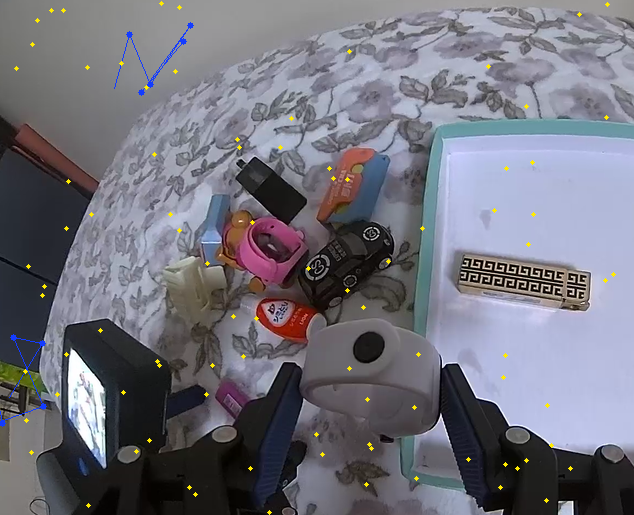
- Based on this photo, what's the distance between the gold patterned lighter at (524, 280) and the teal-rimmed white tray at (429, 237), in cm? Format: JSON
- {"answer_cm": 6.3}
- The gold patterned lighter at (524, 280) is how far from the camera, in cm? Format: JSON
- {"answer_cm": 16.0}
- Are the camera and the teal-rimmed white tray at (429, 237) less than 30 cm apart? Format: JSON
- {"answer": true}
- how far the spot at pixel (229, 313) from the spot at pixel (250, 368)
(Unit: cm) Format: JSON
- {"answer_cm": 5.6}
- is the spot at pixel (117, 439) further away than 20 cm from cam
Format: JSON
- {"answer": false}
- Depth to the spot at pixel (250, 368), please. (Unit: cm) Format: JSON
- {"answer_cm": 25.0}
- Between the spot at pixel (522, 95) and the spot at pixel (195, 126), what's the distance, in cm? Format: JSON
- {"answer_cm": 46.7}
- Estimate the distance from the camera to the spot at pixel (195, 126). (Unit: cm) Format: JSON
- {"answer_cm": 49.8}
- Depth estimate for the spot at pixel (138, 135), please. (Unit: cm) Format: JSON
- {"answer_cm": 67.8}
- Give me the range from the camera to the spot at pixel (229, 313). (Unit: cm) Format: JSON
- {"answer_cm": 28.4}
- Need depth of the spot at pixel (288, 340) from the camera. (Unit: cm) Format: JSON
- {"answer_cm": 24.3}
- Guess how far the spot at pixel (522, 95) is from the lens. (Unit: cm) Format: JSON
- {"answer_cm": 22.7}
